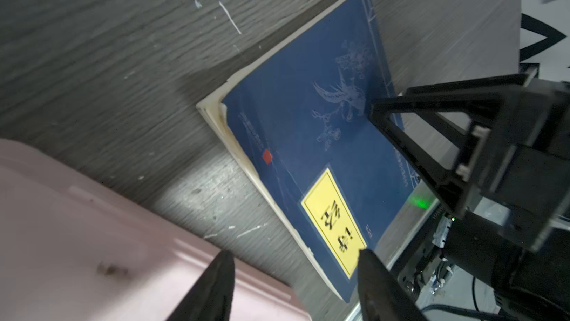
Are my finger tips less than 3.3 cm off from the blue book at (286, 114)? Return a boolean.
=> False
